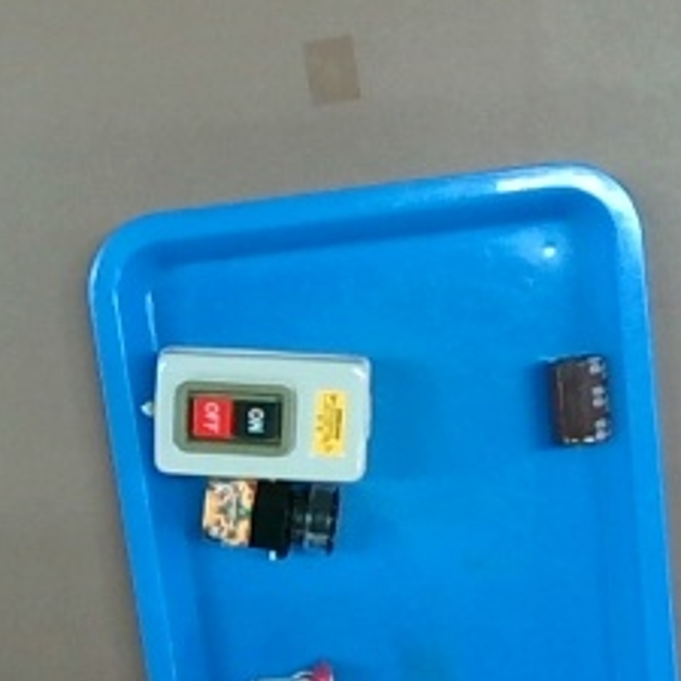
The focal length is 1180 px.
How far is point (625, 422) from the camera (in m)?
0.569
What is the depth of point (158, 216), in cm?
55.0
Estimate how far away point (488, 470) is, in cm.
60.0
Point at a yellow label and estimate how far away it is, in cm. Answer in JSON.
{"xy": [334, 407], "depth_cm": 54.2}
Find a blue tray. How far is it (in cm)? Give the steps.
Position in the image: (488, 612)
Endpoints: (127, 550), (661, 483)
Span in pixels = √((661 - 127)² + (550 - 483)²) = 538 px
True span ≈ 26.3 cm
Depth = focal length × true span / span in pixels = 1180 × 26.3 / 538 = 57.7 cm
